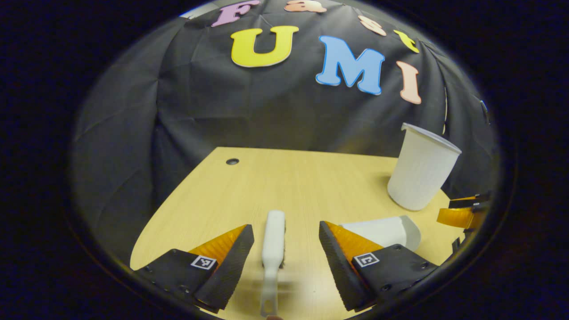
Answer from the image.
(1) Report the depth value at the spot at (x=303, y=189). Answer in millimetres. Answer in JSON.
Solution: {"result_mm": 406}
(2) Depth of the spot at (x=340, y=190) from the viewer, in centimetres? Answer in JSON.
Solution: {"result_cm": 40.5}
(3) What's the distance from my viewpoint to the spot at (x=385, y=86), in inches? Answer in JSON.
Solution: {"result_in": 18.3}
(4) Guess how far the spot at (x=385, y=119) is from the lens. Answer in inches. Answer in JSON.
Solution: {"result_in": 21.9}
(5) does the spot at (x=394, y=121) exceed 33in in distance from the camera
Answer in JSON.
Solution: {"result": false}
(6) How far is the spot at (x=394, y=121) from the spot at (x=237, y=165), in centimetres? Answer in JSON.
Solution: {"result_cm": 79.2}
